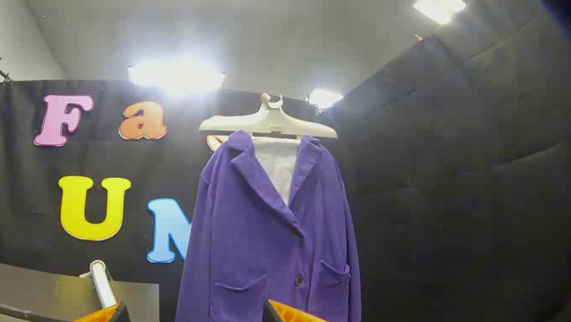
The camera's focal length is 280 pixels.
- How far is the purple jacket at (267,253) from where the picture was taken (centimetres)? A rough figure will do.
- 57 cm, roughly.
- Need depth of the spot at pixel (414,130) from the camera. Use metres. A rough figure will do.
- Roughly 1.04 m from the viewpoint.
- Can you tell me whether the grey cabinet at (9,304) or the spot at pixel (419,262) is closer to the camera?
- The grey cabinet at (9,304) is closest.
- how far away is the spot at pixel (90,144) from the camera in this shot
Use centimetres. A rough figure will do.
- 97 cm, roughly.
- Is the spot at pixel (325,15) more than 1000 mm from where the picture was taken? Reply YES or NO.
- YES
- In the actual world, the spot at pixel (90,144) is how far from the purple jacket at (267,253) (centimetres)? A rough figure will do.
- Straight line: 94 cm.
